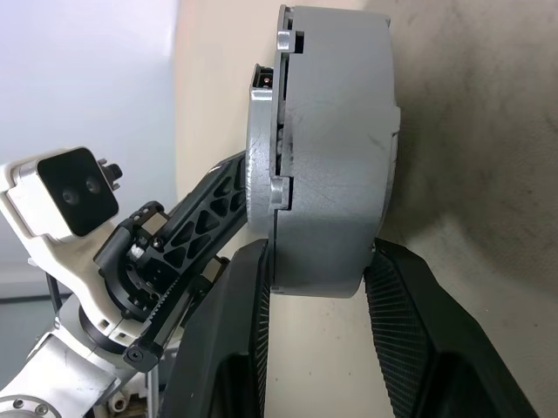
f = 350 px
The distance from the camera to pixel x=42, y=247 is 6 inches.
The distance from the camera to pixel x=378, y=53 is 3 inches.
The distance from the camera to pixel x=353, y=282 is 4 inches.
The distance from the camera to pixel x=270, y=160 is 3 inches.
The distance from the camera to pixel x=277, y=165 is 3 inches.
